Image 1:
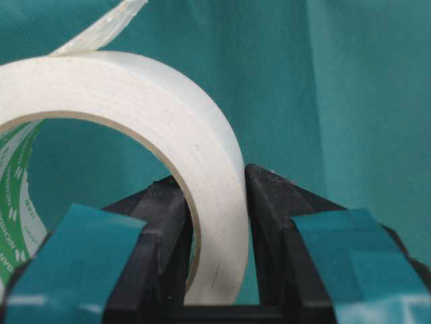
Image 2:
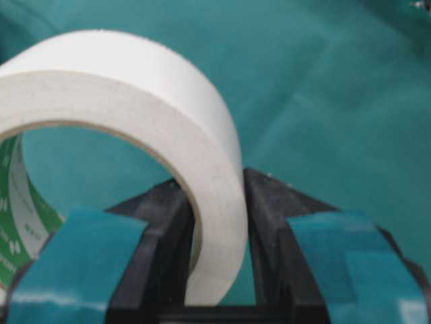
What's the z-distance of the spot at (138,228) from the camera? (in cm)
8.5
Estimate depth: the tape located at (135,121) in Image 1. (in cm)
11.4
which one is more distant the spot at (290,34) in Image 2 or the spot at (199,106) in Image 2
spot at (290,34) in Image 2
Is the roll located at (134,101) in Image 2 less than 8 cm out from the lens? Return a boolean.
False
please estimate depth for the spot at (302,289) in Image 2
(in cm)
7.0
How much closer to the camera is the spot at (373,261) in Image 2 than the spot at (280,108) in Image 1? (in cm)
17.9
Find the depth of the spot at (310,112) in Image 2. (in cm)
34.7
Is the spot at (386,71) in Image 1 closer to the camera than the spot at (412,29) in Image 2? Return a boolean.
True
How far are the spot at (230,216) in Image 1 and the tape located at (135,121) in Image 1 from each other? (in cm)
3.8
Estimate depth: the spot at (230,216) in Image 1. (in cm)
12.4
